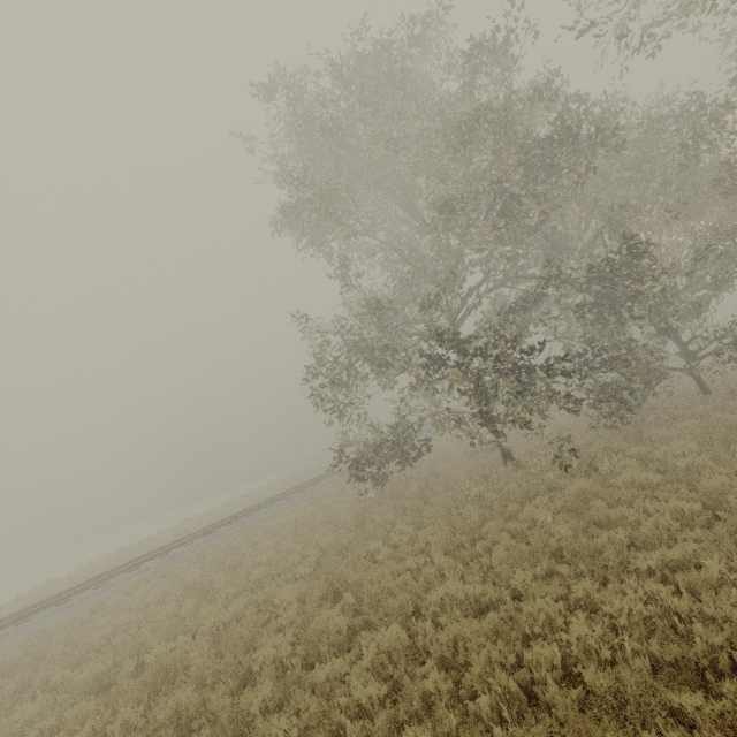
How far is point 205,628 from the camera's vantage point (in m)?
8.38

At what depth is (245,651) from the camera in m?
7.46

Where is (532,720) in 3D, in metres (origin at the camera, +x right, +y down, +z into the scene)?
(1.74, 3.73, 3.90)

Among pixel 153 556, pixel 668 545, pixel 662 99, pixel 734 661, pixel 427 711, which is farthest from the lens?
pixel 153 556

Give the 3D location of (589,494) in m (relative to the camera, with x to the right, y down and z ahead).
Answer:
(5.58, 3.19, 9.32)

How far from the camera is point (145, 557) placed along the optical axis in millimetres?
18469

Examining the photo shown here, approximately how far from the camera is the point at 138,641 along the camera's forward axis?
30.3 feet

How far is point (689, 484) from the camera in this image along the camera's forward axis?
8.79 meters

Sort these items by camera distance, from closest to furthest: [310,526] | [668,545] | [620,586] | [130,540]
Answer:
[620,586]
[668,545]
[310,526]
[130,540]

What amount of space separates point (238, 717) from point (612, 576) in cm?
601

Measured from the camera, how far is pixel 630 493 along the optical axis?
8.13 metres

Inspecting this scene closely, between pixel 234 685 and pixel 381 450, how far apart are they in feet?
29.1

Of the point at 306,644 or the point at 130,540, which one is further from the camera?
the point at 130,540

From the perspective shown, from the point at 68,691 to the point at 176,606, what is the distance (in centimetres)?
334

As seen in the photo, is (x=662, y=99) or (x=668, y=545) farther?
(x=662, y=99)

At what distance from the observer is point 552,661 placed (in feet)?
16.2

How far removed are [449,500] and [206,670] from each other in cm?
834

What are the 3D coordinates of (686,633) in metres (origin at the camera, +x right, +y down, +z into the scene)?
(4.02, 3.35, 4.66)

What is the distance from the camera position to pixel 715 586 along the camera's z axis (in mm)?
5277

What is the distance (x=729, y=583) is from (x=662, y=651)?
54.8 inches

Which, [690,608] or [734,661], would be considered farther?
[690,608]
